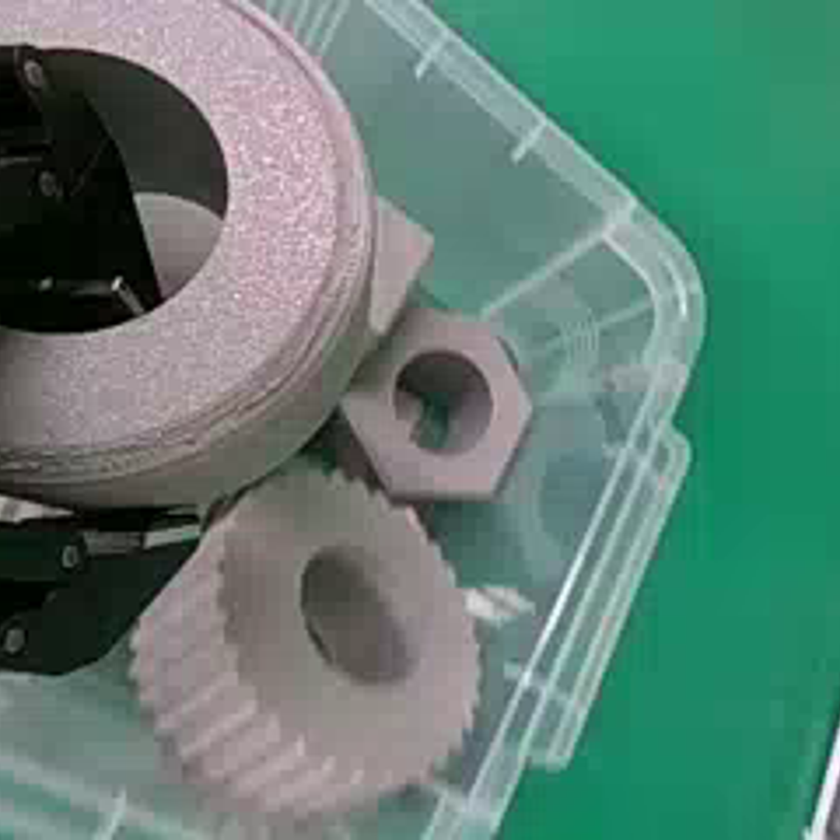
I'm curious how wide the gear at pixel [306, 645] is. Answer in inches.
4.1 in

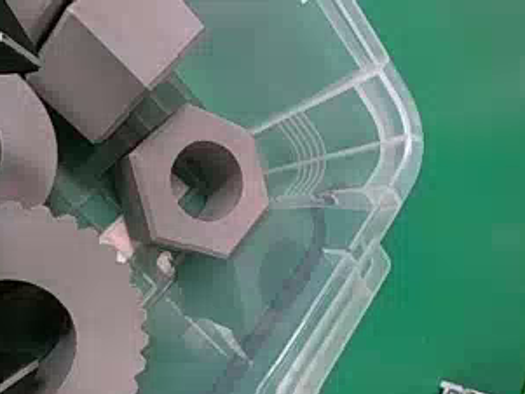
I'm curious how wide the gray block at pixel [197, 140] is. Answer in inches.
3.7 in

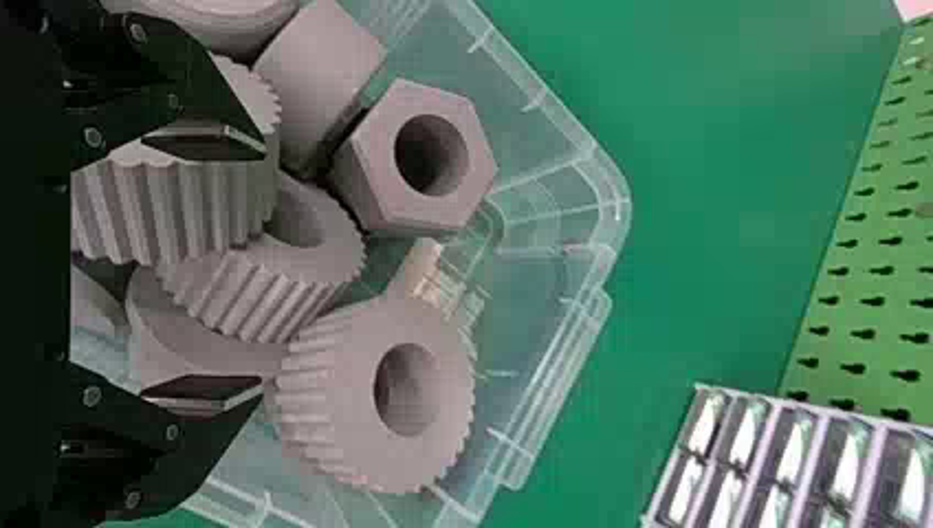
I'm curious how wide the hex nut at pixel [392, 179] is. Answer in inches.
3.4 in

